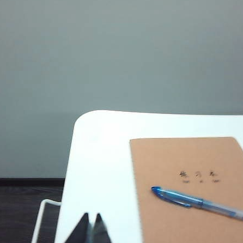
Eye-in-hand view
the pen seen at (211, 206) left/right of gripper ... right
fingertips to the pen seen at (211, 206) along approach axis ... 0.162 m
